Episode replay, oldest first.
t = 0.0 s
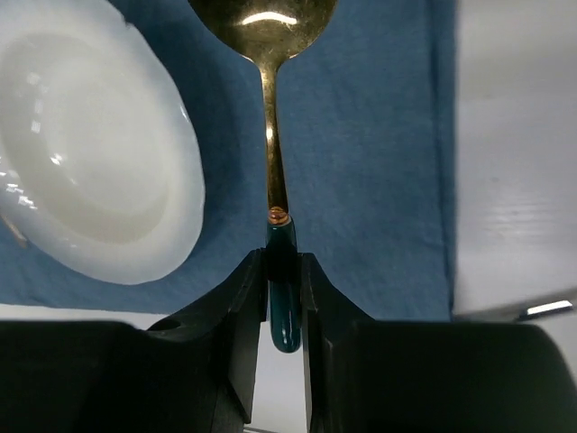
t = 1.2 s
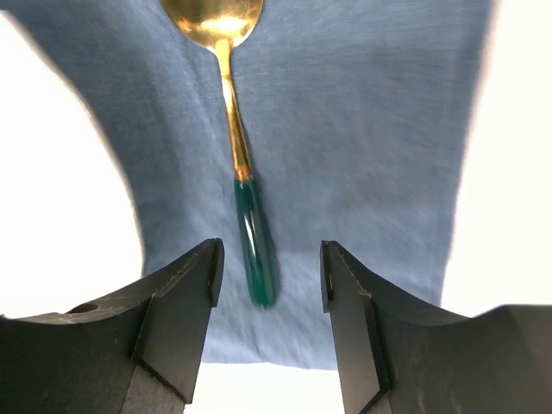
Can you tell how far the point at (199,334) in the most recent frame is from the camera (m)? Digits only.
0.120

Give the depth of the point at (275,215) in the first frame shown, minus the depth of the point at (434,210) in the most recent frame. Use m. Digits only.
-0.025

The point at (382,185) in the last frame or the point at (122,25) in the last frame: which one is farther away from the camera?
point at (382,185) in the last frame

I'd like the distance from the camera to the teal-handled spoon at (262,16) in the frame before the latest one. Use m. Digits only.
0.123

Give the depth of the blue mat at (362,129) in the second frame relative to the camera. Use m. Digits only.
0.141

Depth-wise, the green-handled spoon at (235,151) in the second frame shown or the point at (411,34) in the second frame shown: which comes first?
point at (411,34) in the second frame shown

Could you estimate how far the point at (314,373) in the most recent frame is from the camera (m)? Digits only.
0.248

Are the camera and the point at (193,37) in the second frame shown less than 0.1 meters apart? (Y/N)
N

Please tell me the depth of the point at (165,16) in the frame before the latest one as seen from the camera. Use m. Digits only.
0.208

